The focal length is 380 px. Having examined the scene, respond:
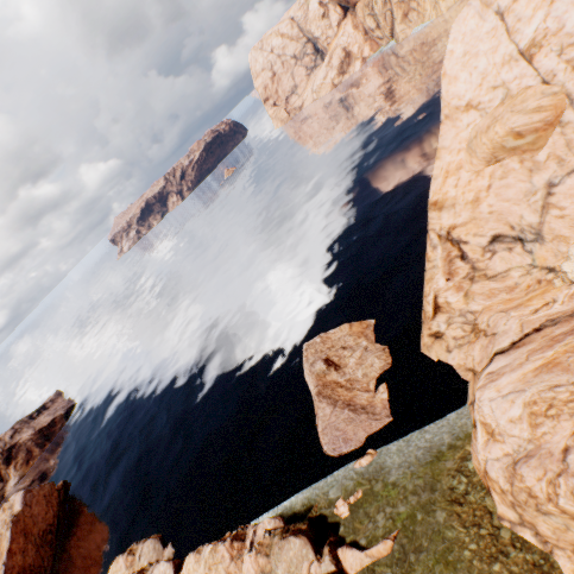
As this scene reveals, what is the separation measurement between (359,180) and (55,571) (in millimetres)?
71585

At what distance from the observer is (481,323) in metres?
28.4

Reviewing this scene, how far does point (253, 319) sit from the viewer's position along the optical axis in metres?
56.9

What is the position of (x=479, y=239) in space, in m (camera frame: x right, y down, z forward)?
(14.68, -3.62, 31.10)

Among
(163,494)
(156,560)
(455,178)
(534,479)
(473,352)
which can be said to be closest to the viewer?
(534,479)

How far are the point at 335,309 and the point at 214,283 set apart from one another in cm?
3935

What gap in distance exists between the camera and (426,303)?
32.7 m

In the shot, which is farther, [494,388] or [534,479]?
[494,388]

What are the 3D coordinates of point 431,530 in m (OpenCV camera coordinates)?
(7.85, 13.45, 21.47)

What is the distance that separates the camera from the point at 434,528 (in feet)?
70.6

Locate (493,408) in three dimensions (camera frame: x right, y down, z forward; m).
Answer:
(10.55, 6.31, 20.64)

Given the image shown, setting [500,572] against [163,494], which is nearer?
[500,572]

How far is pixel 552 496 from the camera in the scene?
16.2m

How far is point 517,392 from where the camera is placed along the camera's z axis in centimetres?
1977

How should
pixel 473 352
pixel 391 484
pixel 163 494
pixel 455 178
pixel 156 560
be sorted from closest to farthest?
pixel 391 484 < pixel 473 352 < pixel 455 178 < pixel 156 560 < pixel 163 494

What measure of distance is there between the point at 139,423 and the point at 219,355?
17004mm

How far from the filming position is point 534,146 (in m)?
24.7

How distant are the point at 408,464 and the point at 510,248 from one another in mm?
17021

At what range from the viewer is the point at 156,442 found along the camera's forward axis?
5012 cm

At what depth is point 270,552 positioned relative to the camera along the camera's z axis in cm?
2493

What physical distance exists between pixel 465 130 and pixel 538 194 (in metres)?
6.83

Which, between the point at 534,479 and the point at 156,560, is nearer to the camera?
the point at 534,479

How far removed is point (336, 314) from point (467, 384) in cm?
1788
